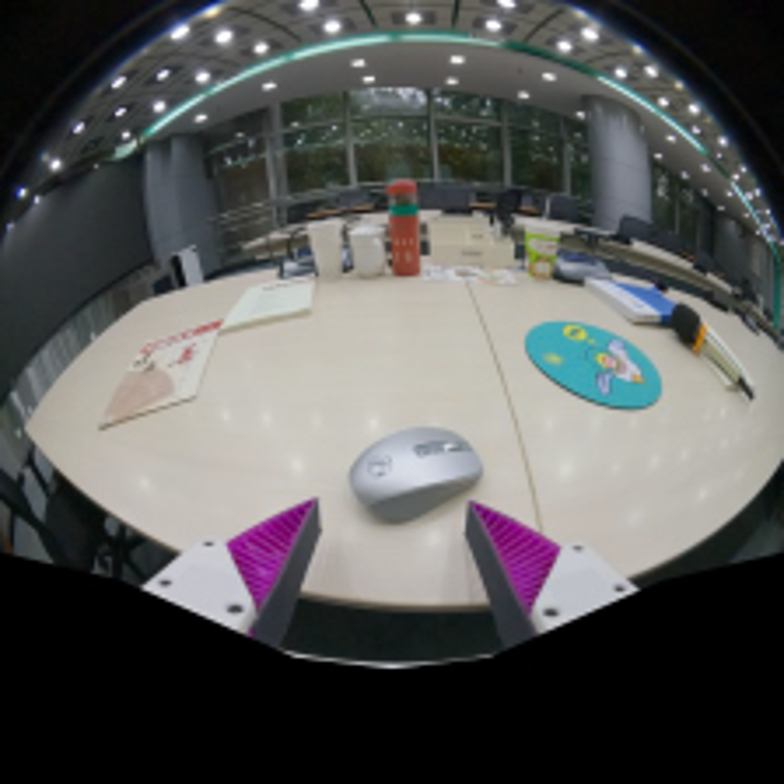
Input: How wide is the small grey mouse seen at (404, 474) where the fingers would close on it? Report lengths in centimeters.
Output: 5.9
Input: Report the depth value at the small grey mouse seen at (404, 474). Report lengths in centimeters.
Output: 20.3
